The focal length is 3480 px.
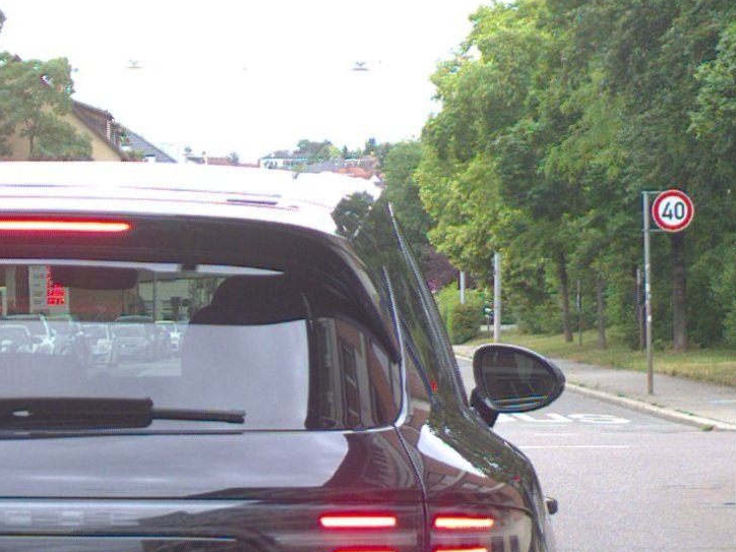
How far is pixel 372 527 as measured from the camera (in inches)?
212

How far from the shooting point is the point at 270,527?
210 inches

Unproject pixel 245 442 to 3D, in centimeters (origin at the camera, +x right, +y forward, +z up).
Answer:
(-19, 539, -26)

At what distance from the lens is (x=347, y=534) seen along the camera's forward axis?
5.41 metres

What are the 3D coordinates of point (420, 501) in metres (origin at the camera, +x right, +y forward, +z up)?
(0.08, 5.44, -0.35)

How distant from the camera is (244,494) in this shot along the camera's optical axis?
5.40 metres

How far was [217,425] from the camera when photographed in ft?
17.9

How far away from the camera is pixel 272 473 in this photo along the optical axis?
524cm

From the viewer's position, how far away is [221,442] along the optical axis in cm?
541

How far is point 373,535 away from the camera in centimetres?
543

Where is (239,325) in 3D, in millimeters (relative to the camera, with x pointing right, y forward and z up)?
(-207, 5599, -79)

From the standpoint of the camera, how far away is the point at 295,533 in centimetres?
541
